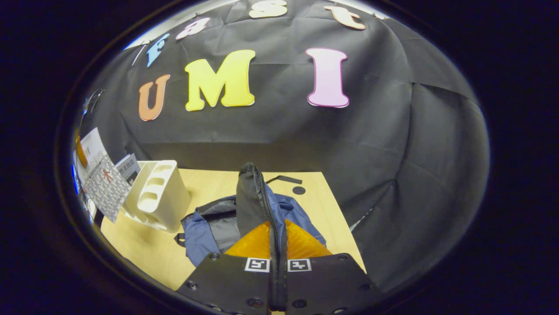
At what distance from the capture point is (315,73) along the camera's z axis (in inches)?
16.09

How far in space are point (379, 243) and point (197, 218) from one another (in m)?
0.947

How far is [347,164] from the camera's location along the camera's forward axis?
24.76 inches

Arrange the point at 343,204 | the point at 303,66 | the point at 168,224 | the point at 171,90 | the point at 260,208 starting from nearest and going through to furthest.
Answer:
the point at 260,208 → the point at 168,224 → the point at 303,66 → the point at 171,90 → the point at 343,204

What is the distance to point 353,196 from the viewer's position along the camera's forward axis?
0.712m

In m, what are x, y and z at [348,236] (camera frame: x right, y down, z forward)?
(0.233, 0.239, 0.380)

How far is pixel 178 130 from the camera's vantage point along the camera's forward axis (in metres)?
0.599

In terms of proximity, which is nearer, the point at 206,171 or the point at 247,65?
the point at 247,65

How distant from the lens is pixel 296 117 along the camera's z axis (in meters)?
0.530

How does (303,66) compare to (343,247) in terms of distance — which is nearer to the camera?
(343,247)

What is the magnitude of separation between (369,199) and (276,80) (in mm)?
822

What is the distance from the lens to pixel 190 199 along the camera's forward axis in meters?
0.536

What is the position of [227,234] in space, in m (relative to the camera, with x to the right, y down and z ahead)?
(-0.146, 0.213, 0.369)

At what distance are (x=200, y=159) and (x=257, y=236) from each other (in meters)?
0.720

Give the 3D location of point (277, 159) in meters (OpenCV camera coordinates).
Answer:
(0.005, -0.064, 0.670)

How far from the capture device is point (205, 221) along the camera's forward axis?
400 millimetres

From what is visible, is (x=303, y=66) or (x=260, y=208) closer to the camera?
(x=260, y=208)

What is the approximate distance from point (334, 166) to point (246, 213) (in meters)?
0.589

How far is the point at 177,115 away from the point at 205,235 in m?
0.654

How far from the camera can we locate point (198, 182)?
65.1cm

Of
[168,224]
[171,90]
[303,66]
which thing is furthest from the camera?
[171,90]

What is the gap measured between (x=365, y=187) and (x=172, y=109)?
3.689ft

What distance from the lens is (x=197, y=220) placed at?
0.396 meters
